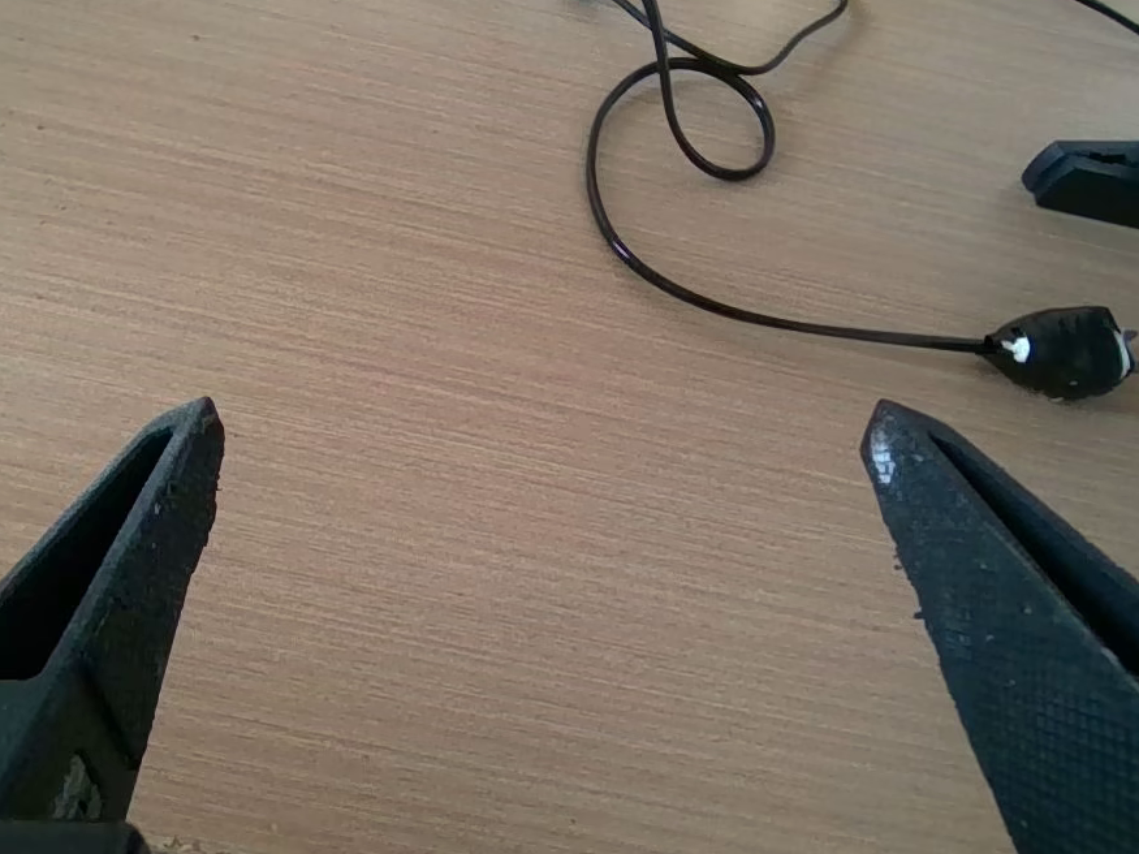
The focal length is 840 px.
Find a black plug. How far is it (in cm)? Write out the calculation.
Position in the image: (1062, 356)
Endpoints: (1054, 309), (1072, 398)
Span in pixels = √((1072 − 1054)² + (398 − 309)²) = 91 px
Real span ≈ 3.0 cm
Distance from the camera = focal length × real span ÷ span in pixels = 840 × 3.0 ÷ 91 = 27.7 cm
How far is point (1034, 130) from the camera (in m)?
0.348
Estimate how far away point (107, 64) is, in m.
0.309
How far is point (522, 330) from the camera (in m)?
0.277
